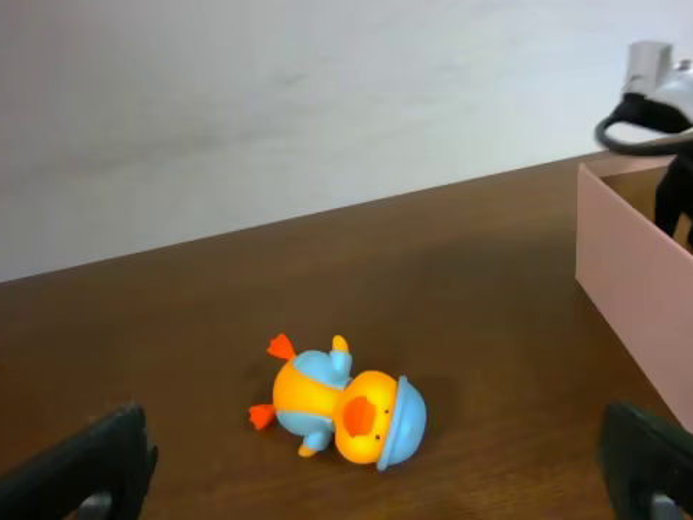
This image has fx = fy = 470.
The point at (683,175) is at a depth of 23.8 centimeters.
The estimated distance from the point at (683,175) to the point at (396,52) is 38.1 centimeters.
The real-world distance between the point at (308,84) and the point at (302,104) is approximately 2.4 centimeters.
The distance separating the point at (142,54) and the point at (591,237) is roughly 50.3 centimeters.
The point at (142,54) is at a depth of 53.7 centimeters.
